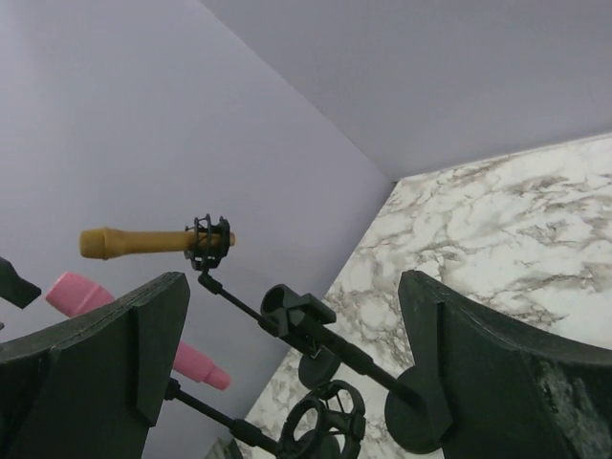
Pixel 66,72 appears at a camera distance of 0.70 metres.
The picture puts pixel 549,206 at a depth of 0.52 metres.
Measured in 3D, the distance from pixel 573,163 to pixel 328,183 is 0.51 metres.
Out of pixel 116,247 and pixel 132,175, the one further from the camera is pixel 132,175.
